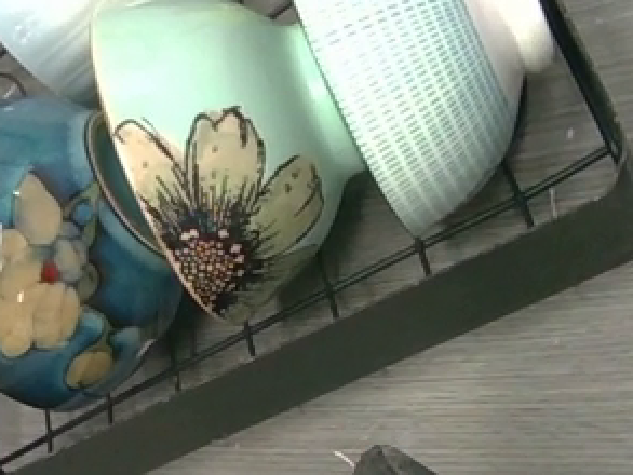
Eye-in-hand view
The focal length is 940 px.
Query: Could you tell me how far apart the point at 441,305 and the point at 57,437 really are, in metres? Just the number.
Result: 0.206
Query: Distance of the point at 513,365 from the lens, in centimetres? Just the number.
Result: 32.5
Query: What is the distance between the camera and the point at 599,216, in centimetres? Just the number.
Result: 26.8
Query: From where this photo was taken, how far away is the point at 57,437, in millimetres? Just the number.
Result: 407
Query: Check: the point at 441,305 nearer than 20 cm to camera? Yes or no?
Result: No
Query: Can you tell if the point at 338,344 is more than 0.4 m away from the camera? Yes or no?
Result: No
